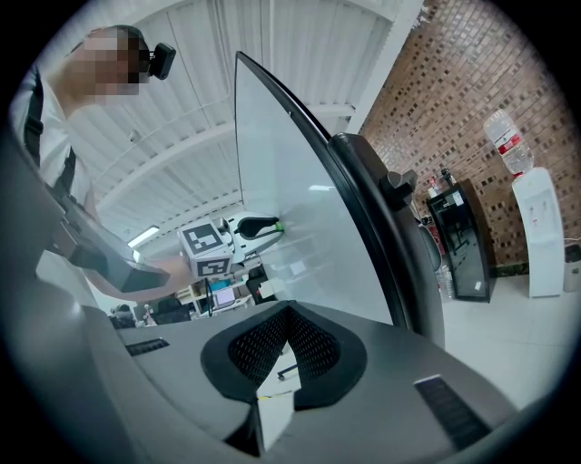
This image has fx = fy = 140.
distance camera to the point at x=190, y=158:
79.1 inches.
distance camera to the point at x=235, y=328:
2.6 inches.
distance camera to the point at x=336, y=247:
7.1 inches.
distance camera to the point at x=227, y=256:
7.7 inches.
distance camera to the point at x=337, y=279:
8.0 inches.
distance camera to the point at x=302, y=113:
5.9 inches.
